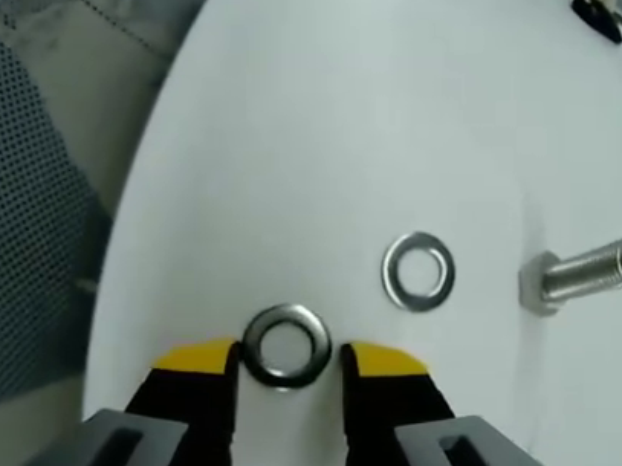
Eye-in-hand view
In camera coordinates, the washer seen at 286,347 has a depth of 12.8 cm.
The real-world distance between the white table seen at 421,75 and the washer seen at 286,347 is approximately 16.6 cm.
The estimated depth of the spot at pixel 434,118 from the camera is 16.3 cm.
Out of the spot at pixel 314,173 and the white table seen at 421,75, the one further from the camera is the white table seen at 421,75.
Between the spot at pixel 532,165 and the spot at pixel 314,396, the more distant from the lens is the spot at pixel 532,165.
